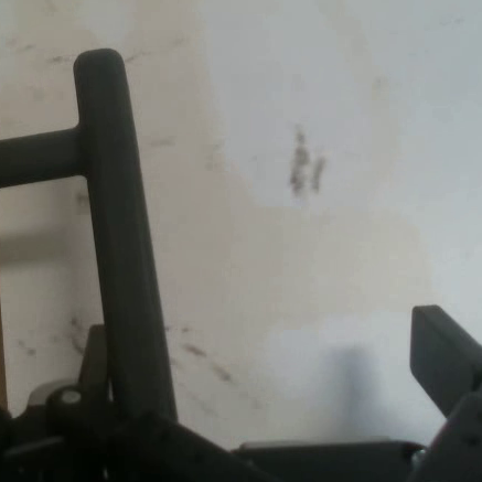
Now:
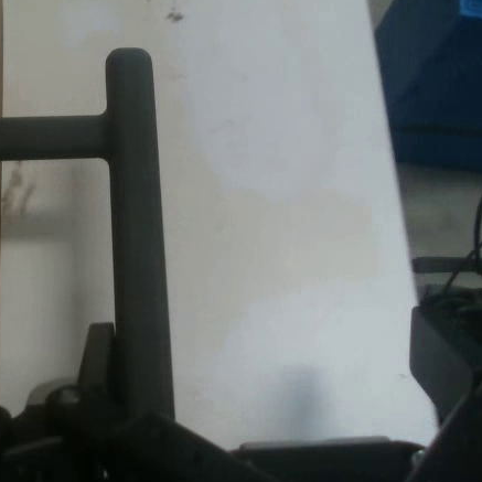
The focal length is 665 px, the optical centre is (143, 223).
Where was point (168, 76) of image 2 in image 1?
[443, 17]
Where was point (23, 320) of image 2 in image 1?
[342, 302]
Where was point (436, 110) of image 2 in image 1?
out of view
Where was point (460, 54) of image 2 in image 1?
out of view
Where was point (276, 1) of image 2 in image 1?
out of view
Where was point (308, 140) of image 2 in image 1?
out of view
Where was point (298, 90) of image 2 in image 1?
out of view
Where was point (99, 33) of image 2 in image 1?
out of view
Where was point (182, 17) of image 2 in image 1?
out of view
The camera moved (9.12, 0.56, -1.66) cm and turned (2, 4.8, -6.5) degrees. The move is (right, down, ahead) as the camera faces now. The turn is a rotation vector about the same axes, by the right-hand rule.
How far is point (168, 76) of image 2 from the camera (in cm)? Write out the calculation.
Same point in image 1: (443, 17)
Lens distortion: small
Without the rotation = (443, 17) rotated by (-2, -4.8, 6.5) degrees = (395, 79)
Disparity in x = 395 - 168 = 227 px
Pixels from centre = 395 - 143 = 252 px
Depth = (focal length × move right - pixels from centre × move ahead) / disparity = (665 × 9.12 - 252 × (-1.66)) / 227 = (6064.8 - (-418.32)) / 227 = 6483.12 / 227 = 28.6 cm
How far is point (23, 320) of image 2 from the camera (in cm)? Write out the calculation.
Same point in image 1: (342, 302)
Lens distortion: small
Without the rotation = (342, 302) rotated by (-2, -4.8, 6.5) degrees = (272, 342)
Disparity in x = 272 - 23 = 249 px
Pixels from centre = 272 - 143 = 129 px
Depth = (focal length × move right - pixels from centre × move ahead) / disparity = (665 × 9.12 - 129 × (-1.66)) / 249 = (6064.8 - (-214.14)) / 249 = 6278.94 / 249 = 25.2 cm
